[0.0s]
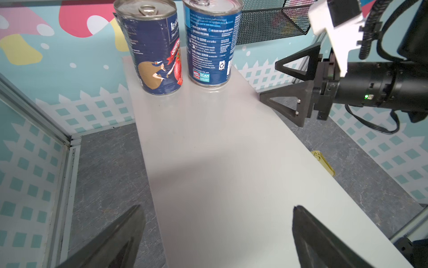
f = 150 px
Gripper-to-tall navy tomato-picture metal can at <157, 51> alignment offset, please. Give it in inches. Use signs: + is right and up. -3.0, 3.4
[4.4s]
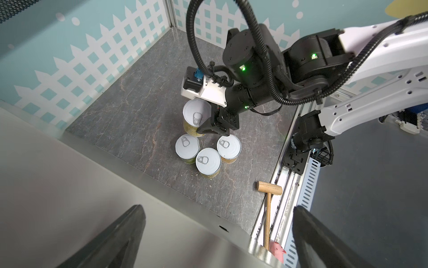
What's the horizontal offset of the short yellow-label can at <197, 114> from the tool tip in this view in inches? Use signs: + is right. -1.8
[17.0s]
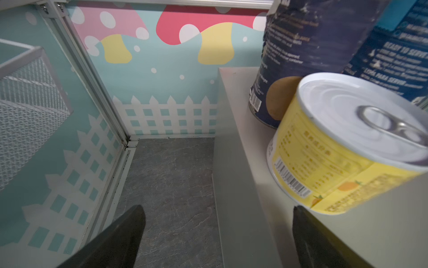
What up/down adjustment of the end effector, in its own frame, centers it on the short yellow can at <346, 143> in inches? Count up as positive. 2.0
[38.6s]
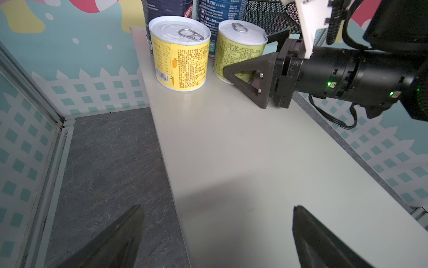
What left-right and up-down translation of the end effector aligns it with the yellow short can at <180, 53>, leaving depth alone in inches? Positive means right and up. -1.5, 3.3
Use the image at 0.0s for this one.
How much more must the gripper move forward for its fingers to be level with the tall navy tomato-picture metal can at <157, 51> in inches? 6.3
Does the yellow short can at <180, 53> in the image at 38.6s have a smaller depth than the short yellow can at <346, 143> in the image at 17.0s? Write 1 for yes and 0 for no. 0
